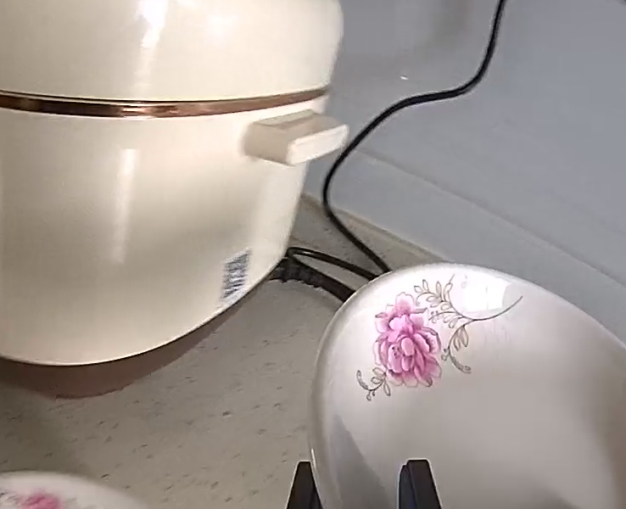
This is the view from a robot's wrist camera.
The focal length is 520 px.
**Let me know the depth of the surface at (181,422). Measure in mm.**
About 257 mm.

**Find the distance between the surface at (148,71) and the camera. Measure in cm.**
17.4 cm.

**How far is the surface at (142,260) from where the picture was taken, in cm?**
Somewhere near 21.0 cm.

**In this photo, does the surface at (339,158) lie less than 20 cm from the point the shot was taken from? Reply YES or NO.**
NO

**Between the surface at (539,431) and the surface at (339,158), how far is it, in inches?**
That's roughly 12.6 in.

